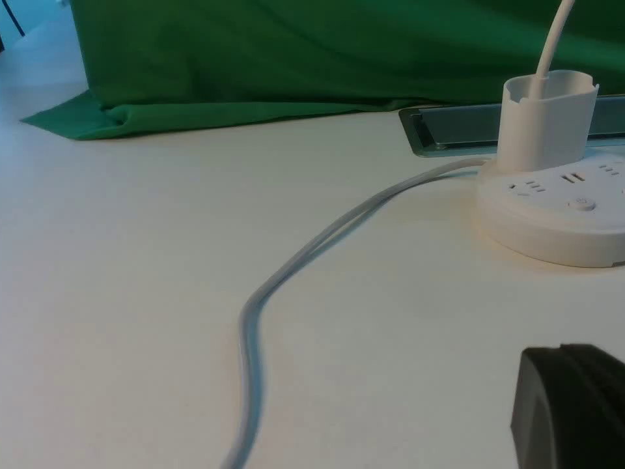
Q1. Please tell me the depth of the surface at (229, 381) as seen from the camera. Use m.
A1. Its depth is about 0.321 m.

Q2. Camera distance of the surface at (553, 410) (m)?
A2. Approximately 0.090 m.

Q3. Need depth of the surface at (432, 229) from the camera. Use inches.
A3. I'd say 17.1 in.

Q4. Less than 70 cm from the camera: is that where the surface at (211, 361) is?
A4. Yes.

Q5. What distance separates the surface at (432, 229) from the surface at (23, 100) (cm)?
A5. They're about 54.1 cm apart.

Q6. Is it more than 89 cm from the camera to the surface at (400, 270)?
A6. No.

